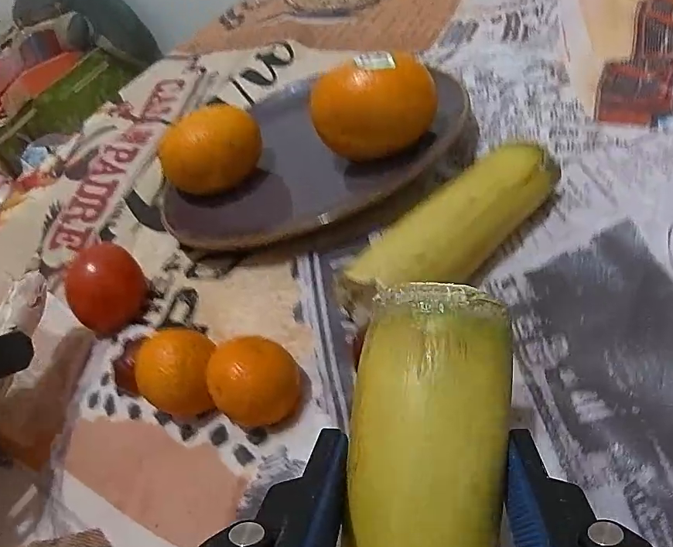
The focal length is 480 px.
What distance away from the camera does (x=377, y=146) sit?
235mm

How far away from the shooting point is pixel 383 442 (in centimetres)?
9.7

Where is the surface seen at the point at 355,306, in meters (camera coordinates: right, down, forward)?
(0.007, 0.012, 0.180)

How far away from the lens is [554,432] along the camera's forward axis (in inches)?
5.18

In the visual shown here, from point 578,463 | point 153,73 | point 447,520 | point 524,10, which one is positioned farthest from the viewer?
point 153,73

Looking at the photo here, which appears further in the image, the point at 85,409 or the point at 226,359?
the point at 85,409

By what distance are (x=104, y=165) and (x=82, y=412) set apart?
0.823 ft

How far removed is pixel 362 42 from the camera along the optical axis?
44.3 centimetres

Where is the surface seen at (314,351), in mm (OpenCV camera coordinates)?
(-9, 30, 184)

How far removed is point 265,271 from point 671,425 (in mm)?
181

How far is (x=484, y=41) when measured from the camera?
38.5 centimetres

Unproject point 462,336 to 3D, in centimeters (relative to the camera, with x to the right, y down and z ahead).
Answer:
(2.7, 1.4, 10.1)

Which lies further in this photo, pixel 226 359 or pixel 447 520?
pixel 226 359

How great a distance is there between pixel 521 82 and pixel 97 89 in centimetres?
152.4

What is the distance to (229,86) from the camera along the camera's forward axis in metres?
0.416

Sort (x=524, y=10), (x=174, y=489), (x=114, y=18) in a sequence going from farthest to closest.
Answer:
(x=114, y=18) > (x=524, y=10) > (x=174, y=489)

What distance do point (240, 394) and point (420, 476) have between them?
8.1 cm

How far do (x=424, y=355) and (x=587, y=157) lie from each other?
17.1 cm

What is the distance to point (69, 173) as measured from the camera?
39.5 cm

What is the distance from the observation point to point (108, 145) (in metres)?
0.405

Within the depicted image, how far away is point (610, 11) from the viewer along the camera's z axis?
1.051 feet

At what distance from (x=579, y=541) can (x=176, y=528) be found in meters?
0.137

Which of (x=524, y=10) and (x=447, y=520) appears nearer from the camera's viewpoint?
(x=447, y=520)
